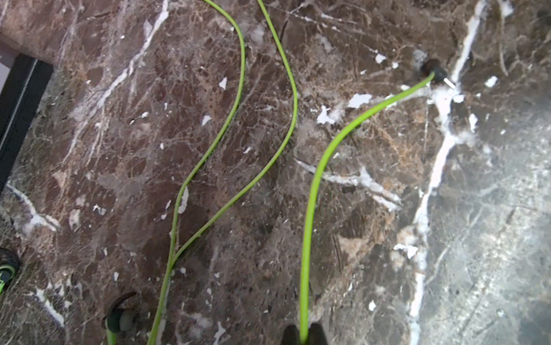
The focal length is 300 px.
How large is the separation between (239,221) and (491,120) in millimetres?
169

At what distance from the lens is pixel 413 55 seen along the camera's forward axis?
0.181 meters

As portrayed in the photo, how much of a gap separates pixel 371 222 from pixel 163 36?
205 mm

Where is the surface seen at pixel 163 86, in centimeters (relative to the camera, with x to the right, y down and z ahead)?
(-8.5, -6.2, 24.3)

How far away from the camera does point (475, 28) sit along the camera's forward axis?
0.170 meters

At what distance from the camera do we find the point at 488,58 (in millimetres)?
167

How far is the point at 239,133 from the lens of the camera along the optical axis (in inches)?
8.61

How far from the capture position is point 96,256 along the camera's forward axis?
0.831 ft

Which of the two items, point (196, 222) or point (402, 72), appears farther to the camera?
point (196, 222)

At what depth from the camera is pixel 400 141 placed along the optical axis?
7.12 inches

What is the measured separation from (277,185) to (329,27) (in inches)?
4.17

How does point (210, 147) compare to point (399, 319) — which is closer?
point (399, 319)

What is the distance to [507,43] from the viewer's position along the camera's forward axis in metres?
0.164

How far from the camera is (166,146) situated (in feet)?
0.783

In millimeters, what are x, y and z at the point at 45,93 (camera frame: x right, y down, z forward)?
(-199, -65, 284)

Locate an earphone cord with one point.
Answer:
[317,178]

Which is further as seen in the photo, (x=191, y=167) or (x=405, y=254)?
(x=191, y=167)

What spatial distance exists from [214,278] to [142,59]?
16.9cm
